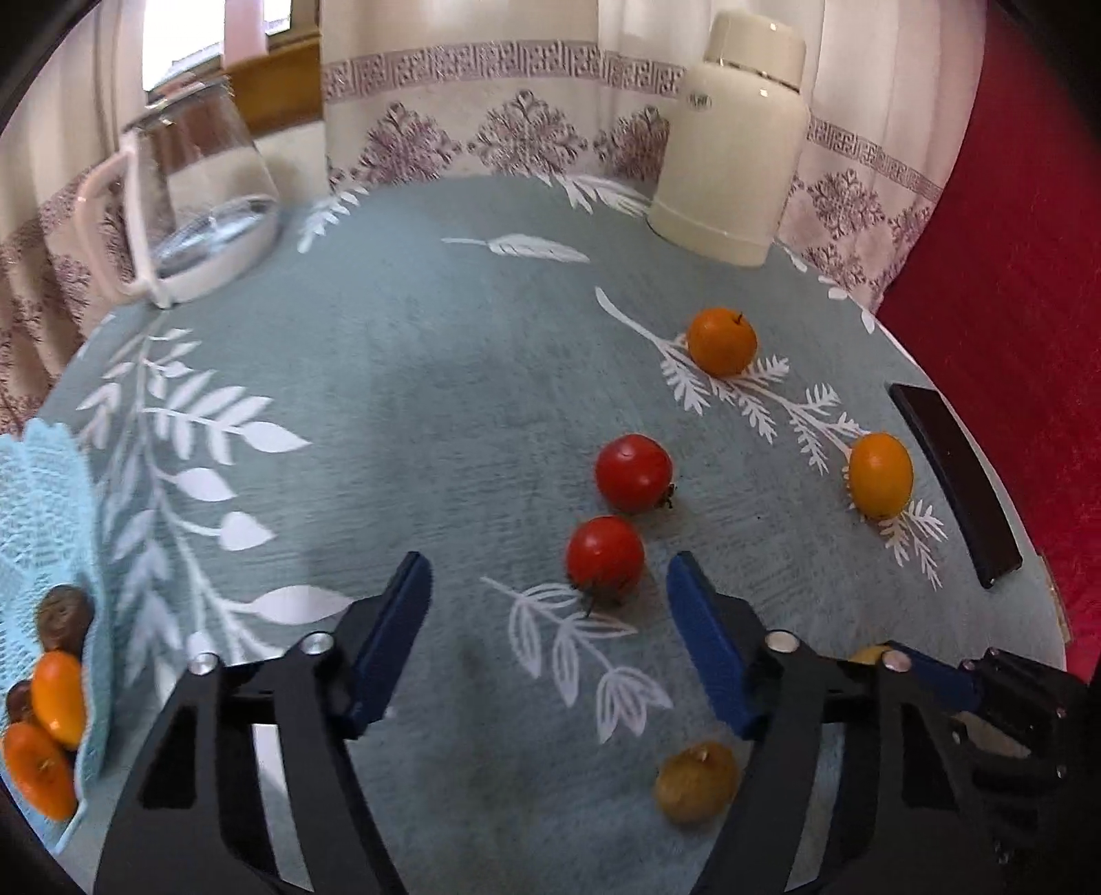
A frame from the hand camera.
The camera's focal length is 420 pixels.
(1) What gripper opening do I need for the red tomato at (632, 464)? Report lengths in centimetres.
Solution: 2.9 centimetres
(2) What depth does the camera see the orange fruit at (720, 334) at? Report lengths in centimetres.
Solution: 20.3 centimetres
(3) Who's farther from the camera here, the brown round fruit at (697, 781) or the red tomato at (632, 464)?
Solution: the red tomato
